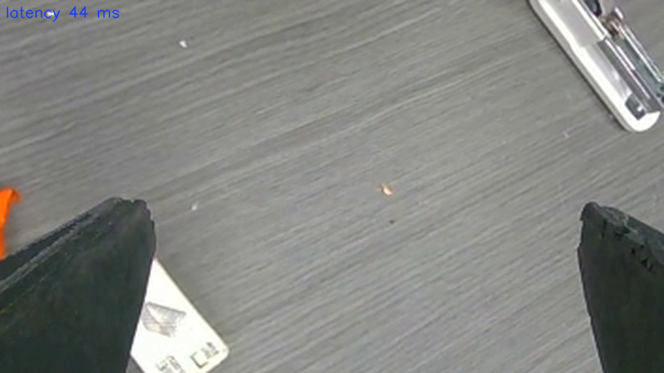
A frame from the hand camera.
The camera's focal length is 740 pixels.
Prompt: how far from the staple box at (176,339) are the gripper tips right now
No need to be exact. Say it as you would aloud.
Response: Seven inches.

